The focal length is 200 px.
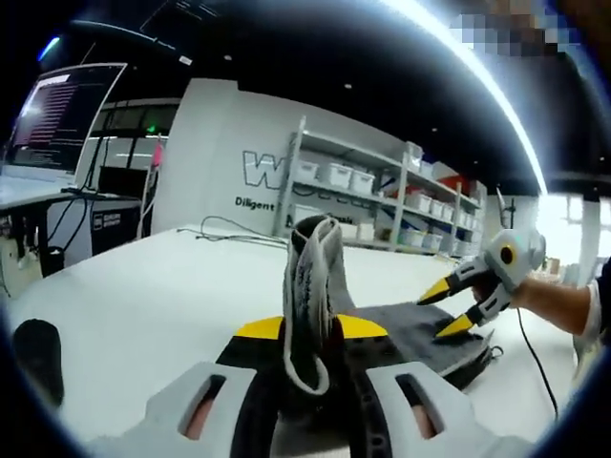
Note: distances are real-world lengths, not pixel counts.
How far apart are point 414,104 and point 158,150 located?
12.664 ft

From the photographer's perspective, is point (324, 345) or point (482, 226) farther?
point (482, 226)

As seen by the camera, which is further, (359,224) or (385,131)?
(385,131)

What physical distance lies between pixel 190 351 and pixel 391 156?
347.9cm

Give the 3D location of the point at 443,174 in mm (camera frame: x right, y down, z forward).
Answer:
(2903, -1154, 3569)

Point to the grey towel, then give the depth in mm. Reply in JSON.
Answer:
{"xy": [420, 334], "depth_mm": 202}

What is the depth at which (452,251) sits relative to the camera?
3.144 m

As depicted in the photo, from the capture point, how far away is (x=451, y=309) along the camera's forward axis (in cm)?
34.6

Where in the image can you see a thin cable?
(229, 234)

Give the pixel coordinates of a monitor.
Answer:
(57, 114)

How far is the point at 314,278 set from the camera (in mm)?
96

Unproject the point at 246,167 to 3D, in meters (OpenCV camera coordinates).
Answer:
(-0.819, -0.788, 2.487)

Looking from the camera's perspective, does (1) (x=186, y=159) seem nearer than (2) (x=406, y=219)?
Yes

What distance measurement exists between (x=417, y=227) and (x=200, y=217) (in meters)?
3.610

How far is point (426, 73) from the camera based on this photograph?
1.640 meters

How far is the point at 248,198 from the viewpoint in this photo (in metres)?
2.536

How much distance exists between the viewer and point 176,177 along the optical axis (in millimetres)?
2205

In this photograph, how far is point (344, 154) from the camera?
2585 mm

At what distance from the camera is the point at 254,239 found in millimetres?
841

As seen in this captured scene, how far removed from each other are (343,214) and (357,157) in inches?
33.37

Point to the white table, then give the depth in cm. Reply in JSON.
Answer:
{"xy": [143, 305], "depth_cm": 18.1}
